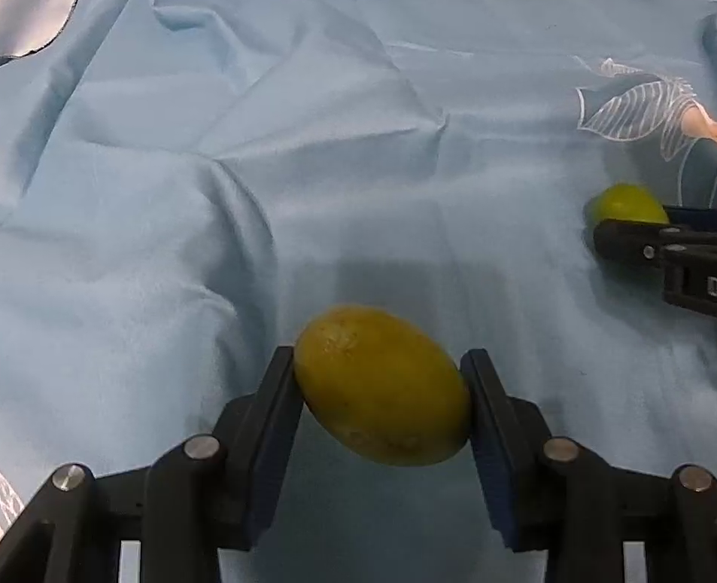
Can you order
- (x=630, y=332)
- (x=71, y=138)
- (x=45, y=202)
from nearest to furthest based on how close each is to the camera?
(x=630, y=332), (x=45, y=202), (x=71, y=138)

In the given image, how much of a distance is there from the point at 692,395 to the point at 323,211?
0.189 m

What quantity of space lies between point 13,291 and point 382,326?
179 mm

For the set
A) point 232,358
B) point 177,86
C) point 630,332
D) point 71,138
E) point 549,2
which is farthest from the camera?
point 549,2

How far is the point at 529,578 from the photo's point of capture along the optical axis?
0.426 feet

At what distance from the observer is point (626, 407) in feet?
0.530

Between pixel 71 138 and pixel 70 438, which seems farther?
pixel 71 138

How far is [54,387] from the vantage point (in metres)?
0.160

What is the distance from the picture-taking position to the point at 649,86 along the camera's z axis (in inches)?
8.92

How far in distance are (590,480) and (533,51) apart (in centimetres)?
32.4

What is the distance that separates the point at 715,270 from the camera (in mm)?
102

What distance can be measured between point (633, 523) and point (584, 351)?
123 millimetres

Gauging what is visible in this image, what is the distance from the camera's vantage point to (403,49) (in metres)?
0.283

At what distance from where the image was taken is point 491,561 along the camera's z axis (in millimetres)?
135

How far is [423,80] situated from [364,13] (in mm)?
127

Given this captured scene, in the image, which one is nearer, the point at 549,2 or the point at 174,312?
the point at 174,312

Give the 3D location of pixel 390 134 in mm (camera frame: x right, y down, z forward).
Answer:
(14, -72, 203)

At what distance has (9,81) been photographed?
0.275m

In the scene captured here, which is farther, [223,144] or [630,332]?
[223,144]

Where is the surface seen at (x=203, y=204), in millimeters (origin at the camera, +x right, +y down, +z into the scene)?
(-62, -33, 174)

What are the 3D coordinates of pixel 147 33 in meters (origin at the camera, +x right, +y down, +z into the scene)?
(-0.172, -0.198, 0.296)

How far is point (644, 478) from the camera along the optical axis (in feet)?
0.232

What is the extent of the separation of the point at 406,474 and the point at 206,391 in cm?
7.3
